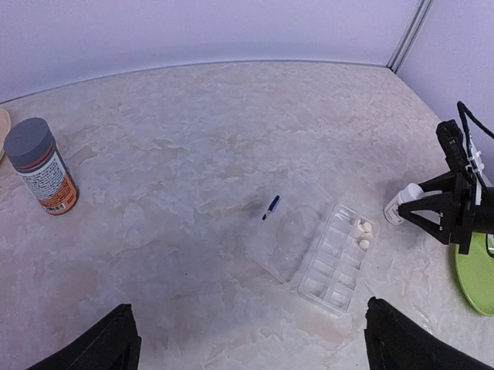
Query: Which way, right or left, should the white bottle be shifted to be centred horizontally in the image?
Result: left
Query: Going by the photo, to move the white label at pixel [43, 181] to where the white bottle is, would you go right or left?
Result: right
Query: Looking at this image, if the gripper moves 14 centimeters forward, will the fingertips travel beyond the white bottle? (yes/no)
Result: no
